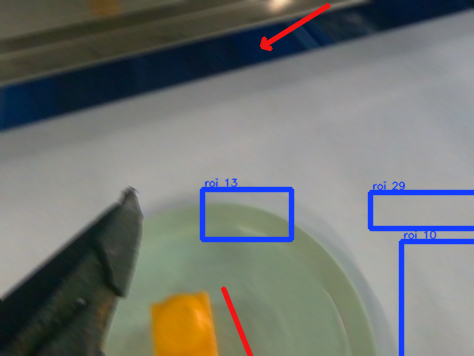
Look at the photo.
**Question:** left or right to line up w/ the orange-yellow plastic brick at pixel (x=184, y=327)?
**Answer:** Left

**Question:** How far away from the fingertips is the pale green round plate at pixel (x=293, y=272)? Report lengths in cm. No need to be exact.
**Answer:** 18 cm

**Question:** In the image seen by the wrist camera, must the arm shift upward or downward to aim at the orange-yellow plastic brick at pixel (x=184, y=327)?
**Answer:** Down

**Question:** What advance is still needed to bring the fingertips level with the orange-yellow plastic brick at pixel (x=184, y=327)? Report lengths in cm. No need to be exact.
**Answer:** 4 cm

